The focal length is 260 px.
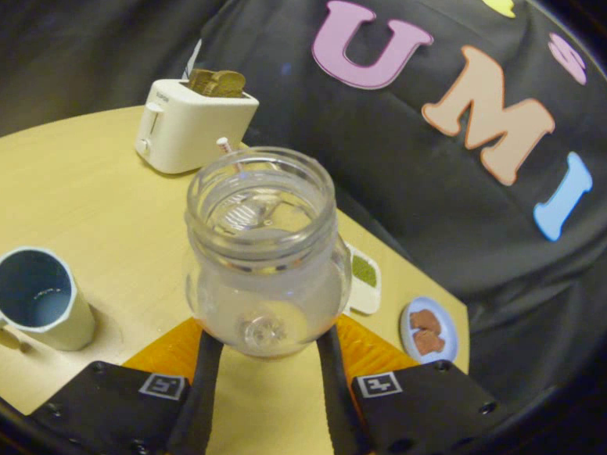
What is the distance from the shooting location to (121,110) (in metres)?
0.478

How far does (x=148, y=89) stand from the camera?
2.104ft

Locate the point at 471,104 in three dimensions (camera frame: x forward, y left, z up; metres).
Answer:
(0.464, -0.432, 0.338)

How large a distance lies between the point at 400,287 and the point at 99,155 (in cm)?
66.3

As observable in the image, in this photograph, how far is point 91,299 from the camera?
0.197 m

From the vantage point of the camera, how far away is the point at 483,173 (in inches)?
21.12

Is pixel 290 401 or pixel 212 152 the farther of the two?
pixel 212 152

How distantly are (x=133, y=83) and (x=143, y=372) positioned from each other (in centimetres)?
92.6

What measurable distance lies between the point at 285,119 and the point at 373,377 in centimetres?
76.6

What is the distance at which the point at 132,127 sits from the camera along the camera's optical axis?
45.6 centimetres

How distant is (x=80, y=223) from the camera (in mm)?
245

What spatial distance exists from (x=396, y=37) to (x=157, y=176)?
0.682 m

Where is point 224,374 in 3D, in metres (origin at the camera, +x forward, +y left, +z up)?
(0.220, 0.078, -0.182)

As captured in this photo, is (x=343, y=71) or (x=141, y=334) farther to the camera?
(x=343, y=71)

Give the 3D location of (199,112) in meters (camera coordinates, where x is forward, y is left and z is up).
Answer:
(0.332, 0.156, 0.203)

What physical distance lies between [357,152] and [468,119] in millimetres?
335

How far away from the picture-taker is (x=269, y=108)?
0.702 m

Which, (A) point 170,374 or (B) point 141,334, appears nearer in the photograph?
(A) point 170,374

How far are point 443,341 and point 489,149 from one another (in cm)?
52.5

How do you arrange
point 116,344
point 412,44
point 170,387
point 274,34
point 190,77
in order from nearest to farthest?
point 170,387 < point 116,344 < point 190,77 < point 412,44 < point 274,34

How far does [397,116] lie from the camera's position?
1.866ft

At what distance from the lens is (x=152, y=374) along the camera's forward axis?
0.210 feet

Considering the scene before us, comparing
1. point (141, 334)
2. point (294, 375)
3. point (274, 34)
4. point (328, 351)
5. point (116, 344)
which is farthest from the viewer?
point (274, 34)
